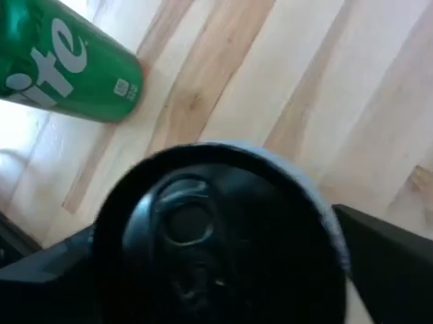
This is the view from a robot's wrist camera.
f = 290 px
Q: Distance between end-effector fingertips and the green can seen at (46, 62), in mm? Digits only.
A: 124
